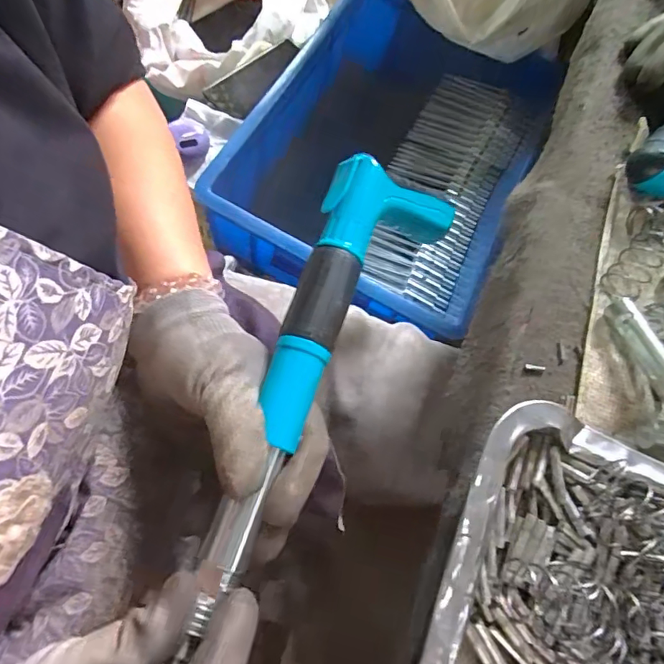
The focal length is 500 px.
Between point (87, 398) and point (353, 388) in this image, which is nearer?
point (87, 398)

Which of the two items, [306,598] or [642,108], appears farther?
[306,598]

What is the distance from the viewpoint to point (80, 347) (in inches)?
8.29

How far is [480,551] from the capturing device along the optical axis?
23.9 cm

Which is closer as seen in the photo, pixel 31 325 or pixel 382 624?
pixel 31 325

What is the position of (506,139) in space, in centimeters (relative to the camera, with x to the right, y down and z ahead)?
(22.3, -24.8, 60.8)

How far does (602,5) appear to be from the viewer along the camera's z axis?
15.79 inches

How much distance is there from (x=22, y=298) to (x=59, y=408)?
0.05 m

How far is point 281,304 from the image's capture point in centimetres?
41.9

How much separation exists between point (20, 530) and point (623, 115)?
441 mm

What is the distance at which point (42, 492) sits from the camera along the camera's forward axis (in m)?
0.21

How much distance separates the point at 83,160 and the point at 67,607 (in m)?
0.22

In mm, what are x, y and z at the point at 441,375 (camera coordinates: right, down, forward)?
(87, 31, 402)

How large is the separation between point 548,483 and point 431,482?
143 millimetres

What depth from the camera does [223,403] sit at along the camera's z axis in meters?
0.26

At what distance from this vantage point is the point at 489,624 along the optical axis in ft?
0.83

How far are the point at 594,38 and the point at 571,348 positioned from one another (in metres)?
0.28

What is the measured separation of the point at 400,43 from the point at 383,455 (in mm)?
521

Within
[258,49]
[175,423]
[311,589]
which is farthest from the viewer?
[311,589]

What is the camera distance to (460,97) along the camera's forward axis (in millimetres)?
625

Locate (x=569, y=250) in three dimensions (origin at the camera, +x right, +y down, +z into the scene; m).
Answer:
(0.156, -0.055, 0.321)

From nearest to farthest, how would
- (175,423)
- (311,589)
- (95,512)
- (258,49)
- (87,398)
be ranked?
(87,398)
(95,512)
(175,423)
(258,49)
(311,589)

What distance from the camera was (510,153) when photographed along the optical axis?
23.68 inches
